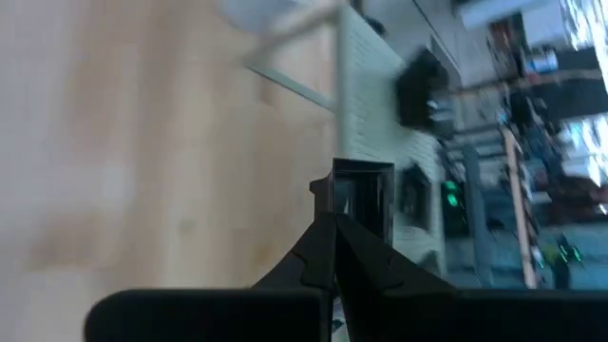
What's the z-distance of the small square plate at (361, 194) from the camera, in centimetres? around 13 centimetres
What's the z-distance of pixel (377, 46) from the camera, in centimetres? around 31 centimetres
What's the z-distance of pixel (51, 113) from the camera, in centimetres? around 21 centimetres
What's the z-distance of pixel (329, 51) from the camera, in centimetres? around 50 centimetres
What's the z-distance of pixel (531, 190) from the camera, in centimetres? around 301 centimetres
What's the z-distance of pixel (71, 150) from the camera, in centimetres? around 22 centimetres
